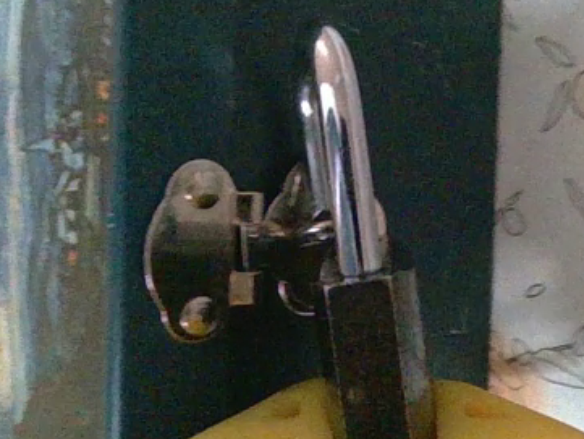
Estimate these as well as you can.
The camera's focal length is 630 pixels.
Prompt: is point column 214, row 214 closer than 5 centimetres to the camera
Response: no

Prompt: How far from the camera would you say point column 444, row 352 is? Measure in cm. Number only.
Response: 11.6

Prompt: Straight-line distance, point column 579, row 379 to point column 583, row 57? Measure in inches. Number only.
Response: 2.2

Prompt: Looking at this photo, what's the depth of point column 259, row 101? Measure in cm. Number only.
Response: 9.1

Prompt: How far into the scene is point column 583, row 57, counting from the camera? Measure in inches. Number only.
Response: 4.1

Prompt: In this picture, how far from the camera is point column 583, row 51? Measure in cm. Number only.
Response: 10.4

